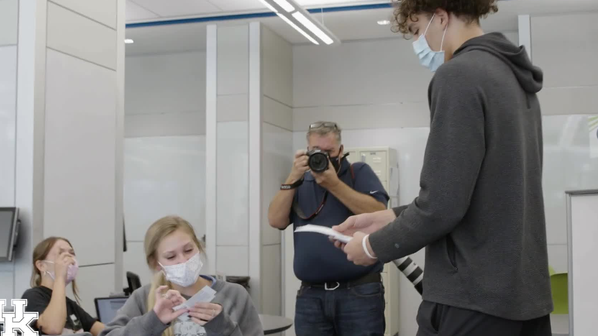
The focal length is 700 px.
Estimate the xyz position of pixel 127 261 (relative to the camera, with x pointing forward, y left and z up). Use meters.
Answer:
(8.26, 2.03, -1.11)

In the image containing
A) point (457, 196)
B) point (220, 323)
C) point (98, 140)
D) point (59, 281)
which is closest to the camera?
point (457, 196)

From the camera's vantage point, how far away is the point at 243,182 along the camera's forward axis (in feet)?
23.9

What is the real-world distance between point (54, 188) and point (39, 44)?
2.71 ft

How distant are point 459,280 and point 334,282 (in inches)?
72.7

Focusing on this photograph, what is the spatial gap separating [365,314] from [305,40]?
545 cm

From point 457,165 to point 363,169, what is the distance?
2.13m

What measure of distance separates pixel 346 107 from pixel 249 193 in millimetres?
1638

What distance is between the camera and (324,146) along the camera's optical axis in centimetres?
353

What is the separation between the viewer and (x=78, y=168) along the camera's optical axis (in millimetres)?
4271

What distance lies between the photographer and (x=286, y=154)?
7.99m

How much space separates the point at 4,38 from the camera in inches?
157

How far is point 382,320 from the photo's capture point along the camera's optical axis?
3.17m

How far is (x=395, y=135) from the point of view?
786 cm

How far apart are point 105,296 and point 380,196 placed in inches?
75.6

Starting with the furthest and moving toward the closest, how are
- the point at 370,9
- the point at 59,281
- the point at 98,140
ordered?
the point at 370,9 > the point at 98,140 > the point at 59,281

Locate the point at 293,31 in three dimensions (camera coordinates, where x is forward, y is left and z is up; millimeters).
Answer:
(7716, 60, 1491)

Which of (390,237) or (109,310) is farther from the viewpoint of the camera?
(109,310)

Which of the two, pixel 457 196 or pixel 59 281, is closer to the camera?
pixel 457 196

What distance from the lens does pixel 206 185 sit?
7362 millimetres

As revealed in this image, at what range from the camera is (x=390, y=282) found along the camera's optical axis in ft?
23.3

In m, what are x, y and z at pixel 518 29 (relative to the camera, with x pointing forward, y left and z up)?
(7.44, -2.29, 1.45)
